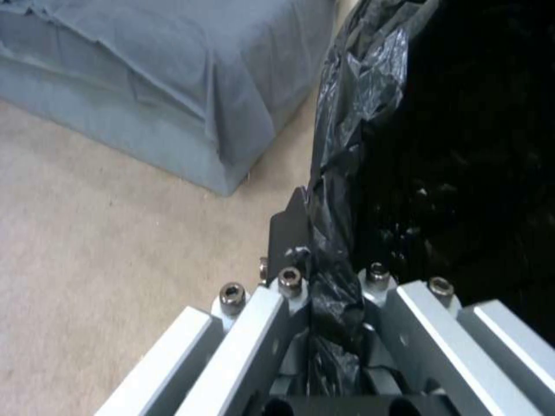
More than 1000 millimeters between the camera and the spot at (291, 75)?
No.
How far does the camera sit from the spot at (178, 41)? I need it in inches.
21.8 inches or so.
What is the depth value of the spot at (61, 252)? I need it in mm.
I'd say 647 millimeters.
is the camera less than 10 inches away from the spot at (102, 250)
No.
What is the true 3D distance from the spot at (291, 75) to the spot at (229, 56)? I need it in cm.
It comes to 24.6 centimeters.
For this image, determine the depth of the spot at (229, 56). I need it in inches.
21.1 inches, roughly.
